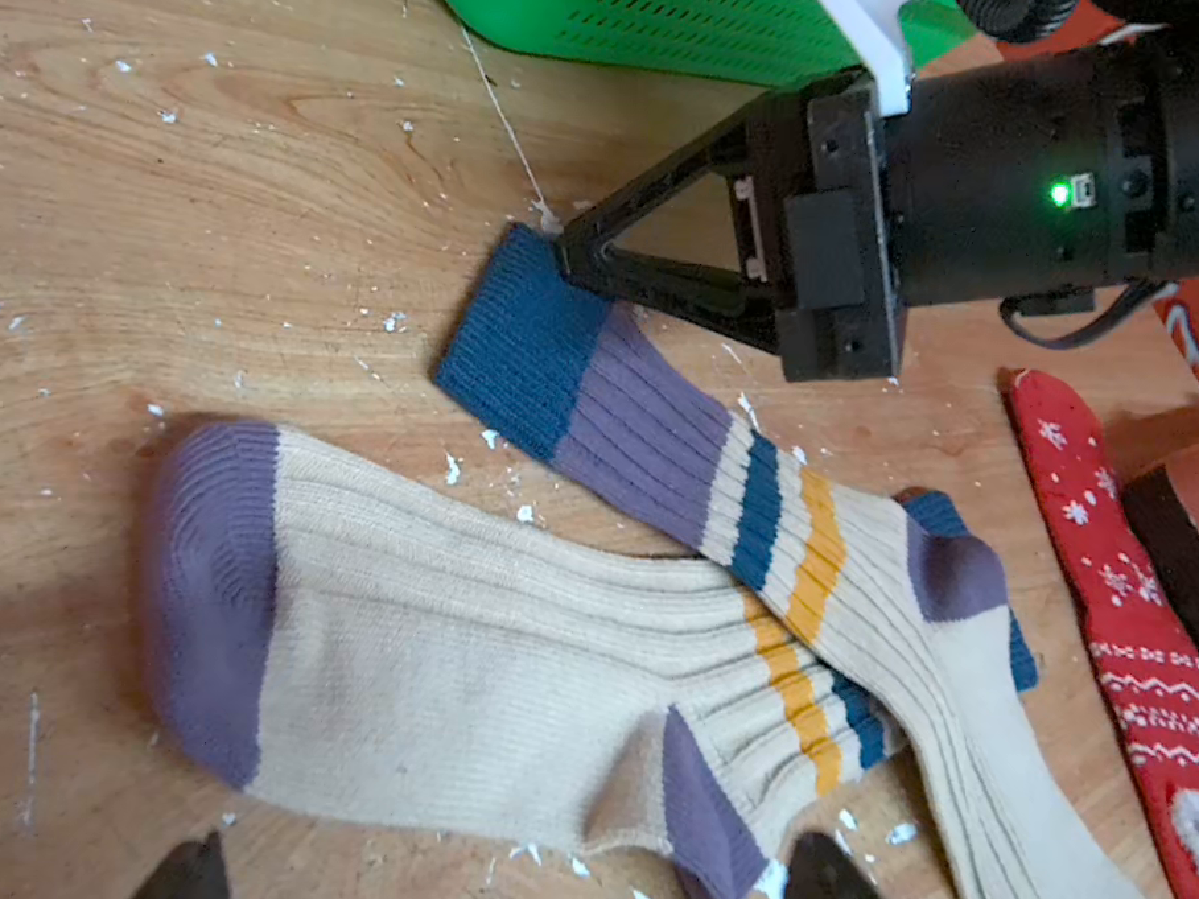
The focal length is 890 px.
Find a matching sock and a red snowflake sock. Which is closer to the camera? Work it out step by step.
Matching sock: pixel (413, 667), depth ~ 19.9 cm
Red snowflake sock: pixel (1170, 712), depth ~ 36.7 cm
Comparison: 19.9 < 36.7
Answer: matching sock
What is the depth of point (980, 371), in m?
0.435
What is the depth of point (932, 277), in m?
0.213
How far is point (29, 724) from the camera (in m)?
0.164
